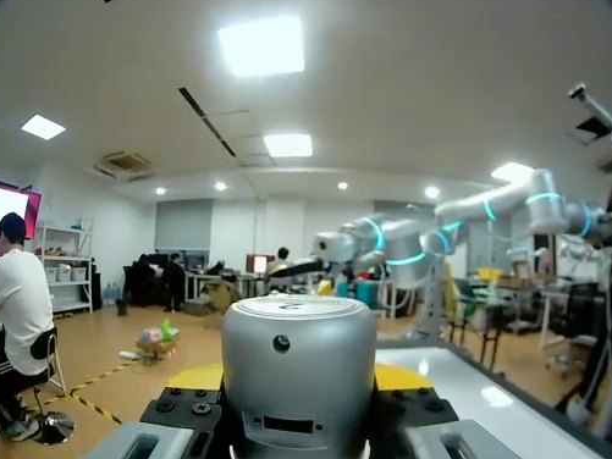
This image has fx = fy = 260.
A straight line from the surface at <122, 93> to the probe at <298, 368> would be 9.5ft long.
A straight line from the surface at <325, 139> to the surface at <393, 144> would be 3.0ft long.
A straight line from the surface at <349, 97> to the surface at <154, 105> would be 6.6ft long.
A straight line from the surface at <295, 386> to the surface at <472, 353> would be 10.7ft long.
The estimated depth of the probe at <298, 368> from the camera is 0.2ft.
